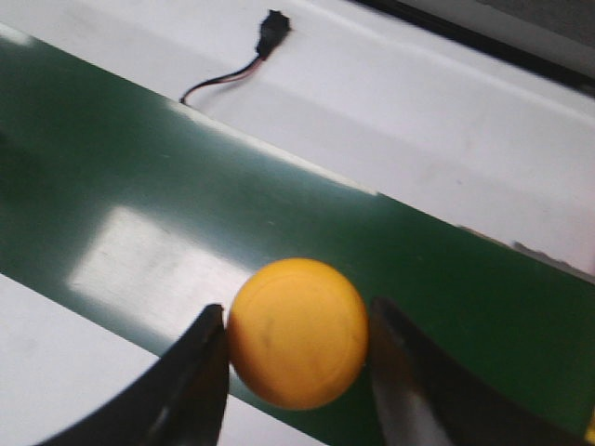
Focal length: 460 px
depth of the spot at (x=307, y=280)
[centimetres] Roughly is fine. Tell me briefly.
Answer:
From where the picture was taken, the spot at (x=307, y=280) is about 11 centimetres away.
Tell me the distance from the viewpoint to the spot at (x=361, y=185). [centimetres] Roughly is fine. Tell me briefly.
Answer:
The camera sees the spot at (x=361, y=185) at a depth of 29 centimetres.
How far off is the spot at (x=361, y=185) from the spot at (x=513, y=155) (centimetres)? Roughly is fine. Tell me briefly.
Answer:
The distance separating the spot at (x=513, y=155) and the spot at (x=361, y=185) is roughly 16 centimetres.
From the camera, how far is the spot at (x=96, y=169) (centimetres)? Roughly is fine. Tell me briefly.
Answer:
The spot at (x=96, y=169) sits 30 centimetres from the camera.
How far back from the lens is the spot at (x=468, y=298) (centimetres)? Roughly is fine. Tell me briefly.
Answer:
The range from the camera to the spot at (x=468, y=298) is 27 centimetres.
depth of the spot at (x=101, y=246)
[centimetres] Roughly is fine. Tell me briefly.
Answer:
From the viewpoint of this photo, the spot at (x=101, y=246) is 29 centimetres away.
